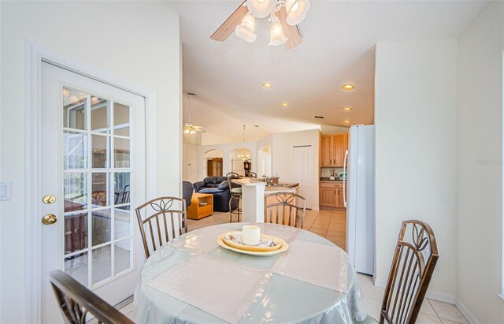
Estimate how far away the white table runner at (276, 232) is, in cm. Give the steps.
Edge pixels: (253, 224), (297, 233)
Real span ≈ 34.0 cm
Apparent span = √((297 - 253)² + (233 - 224)²) = 45 px
Focal length ≈ 200 px
Depth = focal length · real span / apparent span = 200 · 34.0 / 45 = 151.1 cm
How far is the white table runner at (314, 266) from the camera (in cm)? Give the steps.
Edge pixels: (274, 263), (347, 284)
Real span ≈ 37.6 cm
Apparent span = √((347 - 274)² + (284 - 263)²) = 76 px
Depth = focal length · real span / apparent span = 200 · 37.6 / 76 = 98.9 cm
